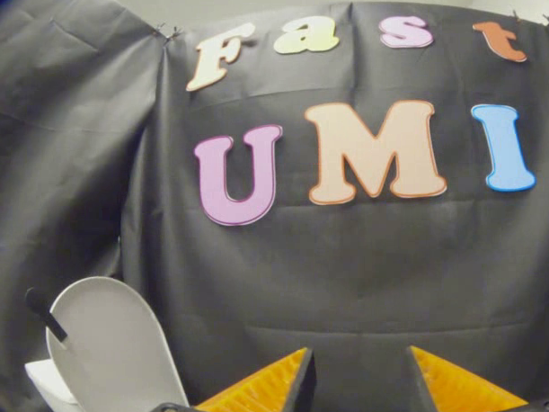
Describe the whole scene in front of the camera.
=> A dark, creased cloth hangs as a backdrop with colourful cut-out letters on it spelling "Fast UMI". At the lower left is an upright, rounded light grey panel with a small dark piece at its edge and something white beside it. Two yellow-orange gripper fingers show at the bottom, spread apart.
hey which is further back, pixel <443, 328> or pixel <146, 211>
=> pixel <146, 211>
In this picture, how far from the camera is pixel <285, 46>?
=> 84.4 cm
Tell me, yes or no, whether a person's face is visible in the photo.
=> No
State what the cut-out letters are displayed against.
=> A black cloth backdrop
What distance is the black cloth wall at <367, 276> from the camera at?
=> 61.4 cm
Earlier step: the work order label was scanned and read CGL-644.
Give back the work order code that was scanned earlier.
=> CGL-644
